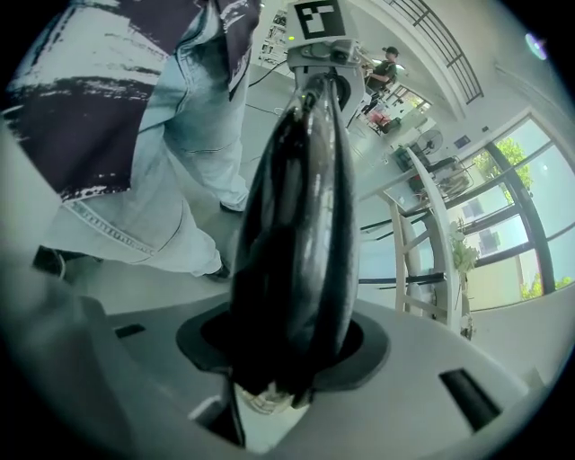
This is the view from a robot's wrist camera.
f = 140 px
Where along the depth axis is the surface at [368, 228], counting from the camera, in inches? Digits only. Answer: 46.5
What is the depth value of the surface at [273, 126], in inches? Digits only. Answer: 51.7
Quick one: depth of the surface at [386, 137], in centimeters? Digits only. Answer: 381.7
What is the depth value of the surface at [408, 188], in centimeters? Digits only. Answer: 271.1
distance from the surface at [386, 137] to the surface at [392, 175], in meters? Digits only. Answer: 2.919
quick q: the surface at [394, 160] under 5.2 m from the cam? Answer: yep
